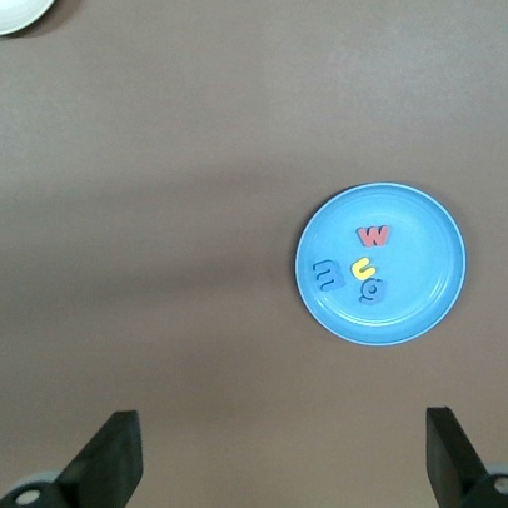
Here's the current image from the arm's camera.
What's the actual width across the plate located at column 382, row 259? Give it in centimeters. about 19.8 centimeters
